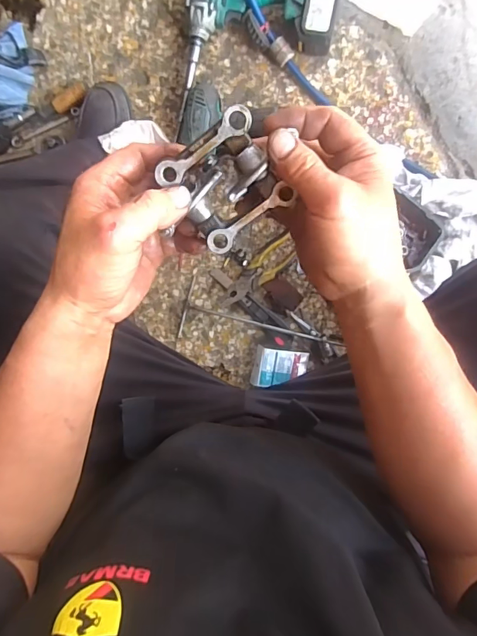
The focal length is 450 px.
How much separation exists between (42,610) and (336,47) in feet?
2.734

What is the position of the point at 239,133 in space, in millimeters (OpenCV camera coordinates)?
(1, -115, 278)

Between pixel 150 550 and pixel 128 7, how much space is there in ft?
2.809

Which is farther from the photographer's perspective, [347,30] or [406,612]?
[347,30]

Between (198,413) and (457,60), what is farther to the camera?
(457,60)

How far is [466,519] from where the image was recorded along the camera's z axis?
295mm

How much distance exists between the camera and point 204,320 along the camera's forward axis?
824 millimetres

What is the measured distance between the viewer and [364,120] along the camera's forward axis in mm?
748

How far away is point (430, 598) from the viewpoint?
0.256 meters

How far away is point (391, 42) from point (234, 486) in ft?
2.477

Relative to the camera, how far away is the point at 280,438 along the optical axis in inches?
15.22

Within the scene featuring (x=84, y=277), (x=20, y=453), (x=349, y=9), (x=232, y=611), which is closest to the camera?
(x=232, y=611)

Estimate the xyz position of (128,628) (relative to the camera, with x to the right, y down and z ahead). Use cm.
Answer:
(-5.2, 14.6, 21.0)

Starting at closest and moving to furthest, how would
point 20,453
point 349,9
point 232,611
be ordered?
point 232,611 < point 20,453 < point 349,9

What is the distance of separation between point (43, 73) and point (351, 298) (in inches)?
30.66

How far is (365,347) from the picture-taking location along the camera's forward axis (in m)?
0.309

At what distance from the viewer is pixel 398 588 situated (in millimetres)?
258

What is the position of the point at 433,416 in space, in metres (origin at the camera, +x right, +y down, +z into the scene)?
(0.128, 0.065, 0.294)

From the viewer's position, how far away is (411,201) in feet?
2.310

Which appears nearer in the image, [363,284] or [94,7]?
[363,284]

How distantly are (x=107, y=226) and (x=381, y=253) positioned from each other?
167 mm

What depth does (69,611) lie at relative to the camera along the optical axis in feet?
0.704

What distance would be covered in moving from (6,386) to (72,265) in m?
0.097
